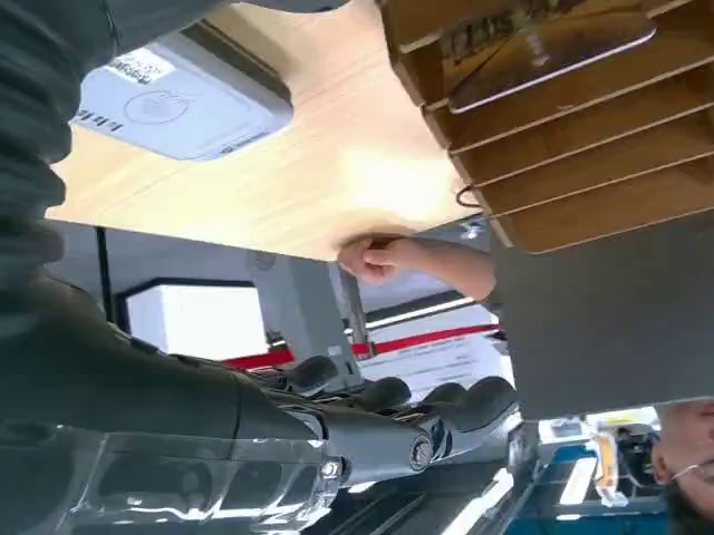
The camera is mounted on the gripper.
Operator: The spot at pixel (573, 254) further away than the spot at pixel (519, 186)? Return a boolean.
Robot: true
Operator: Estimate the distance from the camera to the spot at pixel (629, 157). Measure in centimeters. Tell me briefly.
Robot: The camera is 19.5 centimetres from the spot at pixel (629, 157).
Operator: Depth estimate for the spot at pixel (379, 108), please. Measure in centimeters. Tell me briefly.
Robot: The depth is 33.9 centimetres.
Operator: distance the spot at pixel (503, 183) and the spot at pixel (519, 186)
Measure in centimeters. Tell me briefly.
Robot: 0.7 centimetres or so.
